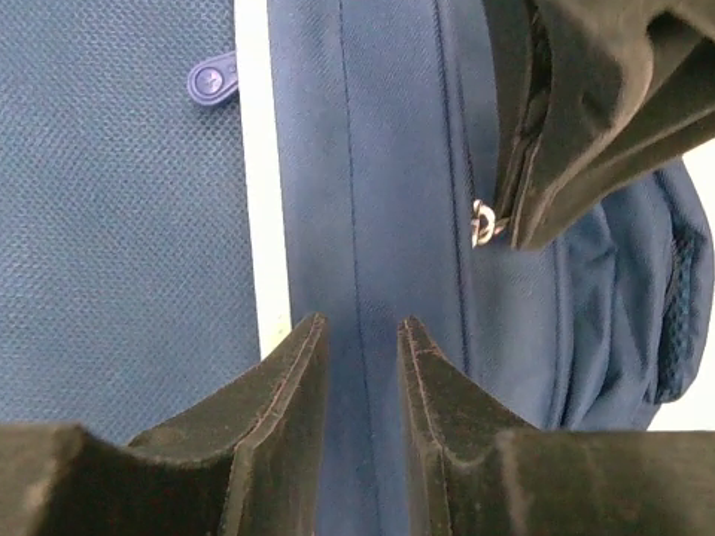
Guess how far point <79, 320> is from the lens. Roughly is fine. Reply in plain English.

In camera coordinates, point <79, 320> has a depth of 16 cm.

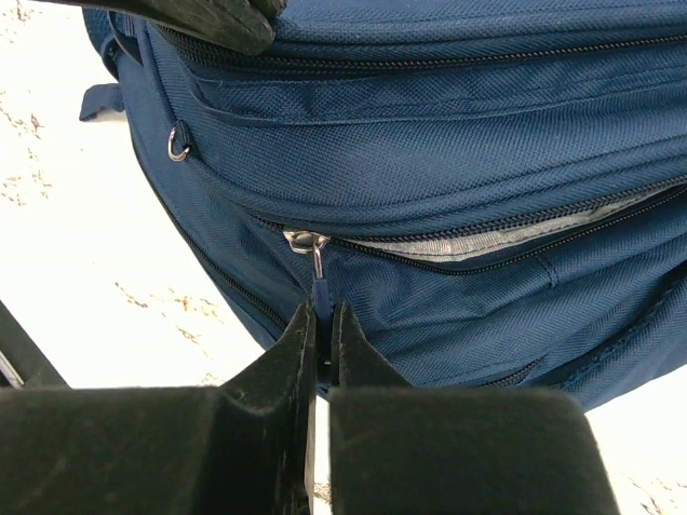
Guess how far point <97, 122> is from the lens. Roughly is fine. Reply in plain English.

In camera coordinates, point <97, 122> has a depth of 30 cm.

